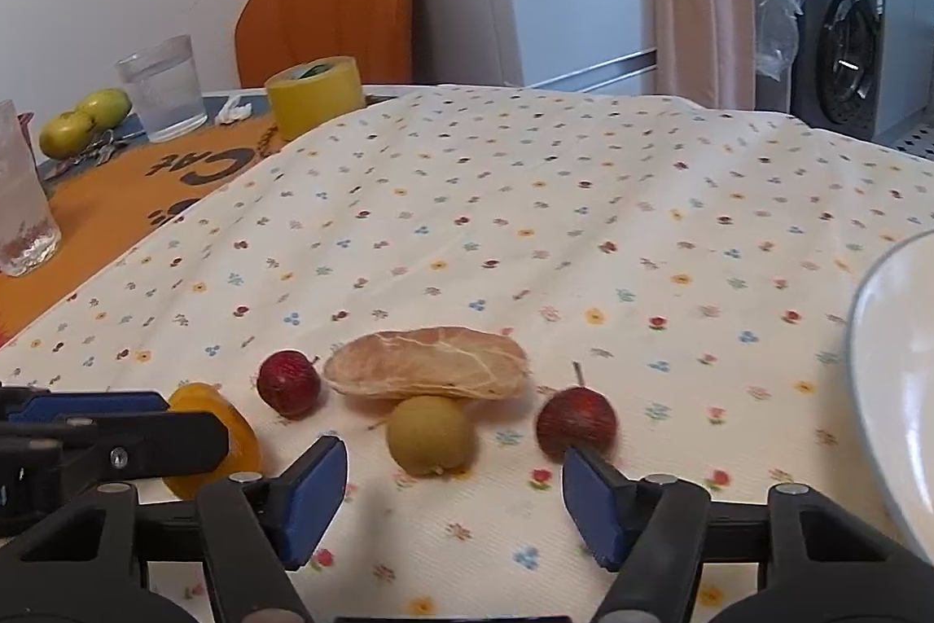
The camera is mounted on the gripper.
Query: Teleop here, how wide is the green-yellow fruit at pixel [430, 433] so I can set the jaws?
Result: 2.8 centimeters
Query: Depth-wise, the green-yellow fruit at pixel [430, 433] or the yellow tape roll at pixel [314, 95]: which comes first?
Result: the green-yellow fruit
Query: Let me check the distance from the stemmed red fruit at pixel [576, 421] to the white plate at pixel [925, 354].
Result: 13.4 centimeters
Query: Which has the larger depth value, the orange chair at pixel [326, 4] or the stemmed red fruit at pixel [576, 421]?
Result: the orange chair
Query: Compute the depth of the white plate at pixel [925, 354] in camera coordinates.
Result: 17.0 centimeters
